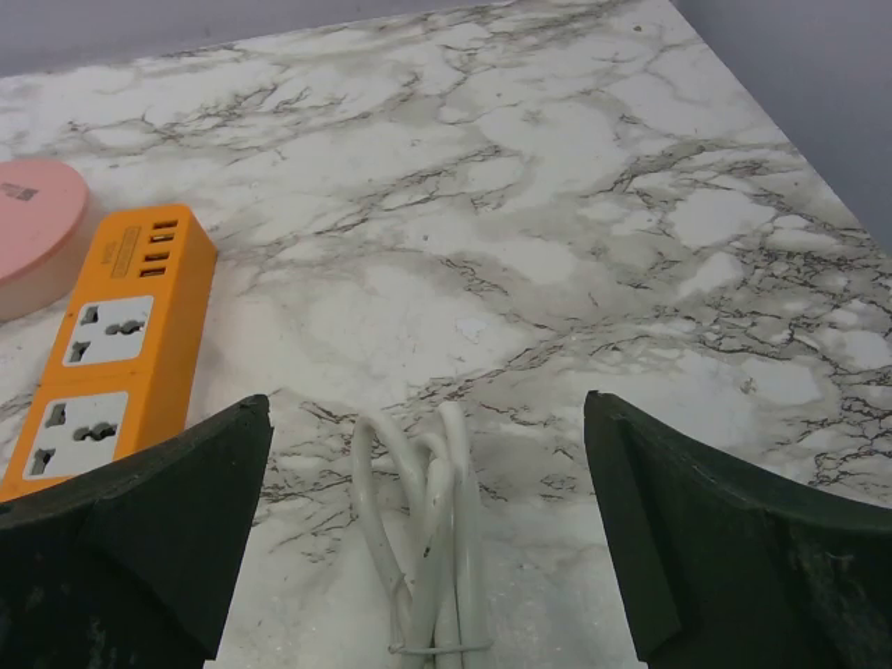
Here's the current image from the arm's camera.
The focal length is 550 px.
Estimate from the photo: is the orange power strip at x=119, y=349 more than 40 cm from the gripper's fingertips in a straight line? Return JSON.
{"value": false}
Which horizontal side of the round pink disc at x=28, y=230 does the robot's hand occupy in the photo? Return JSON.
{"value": "right"}
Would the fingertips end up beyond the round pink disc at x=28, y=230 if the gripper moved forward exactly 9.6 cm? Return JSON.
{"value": false}
